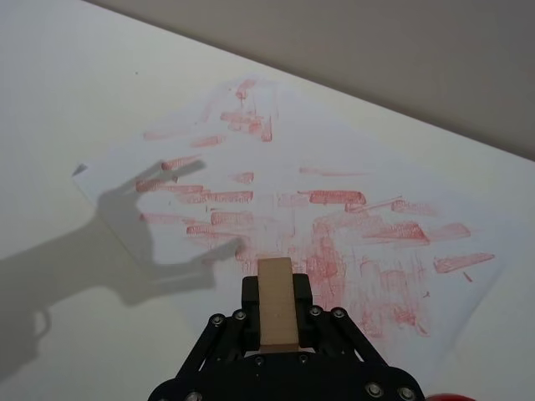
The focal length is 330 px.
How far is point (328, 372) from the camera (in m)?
0.105
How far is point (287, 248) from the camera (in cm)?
22.8
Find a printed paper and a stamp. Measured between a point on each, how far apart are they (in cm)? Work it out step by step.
Printed paper: pixel (277, 180), depth ≈ 26.4 cm
Stamp: pixel (277, 300), depth ≈ 15.1 cm
Gap across the image ≈ 6.2 cm
Depth gap = 26.4 - 15.1 = 11.3 cm
Total distance = √(gap across the image² + depth gap²) = √(6.2² + 11.3²) = 12.9 cm
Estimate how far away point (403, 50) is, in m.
0.274
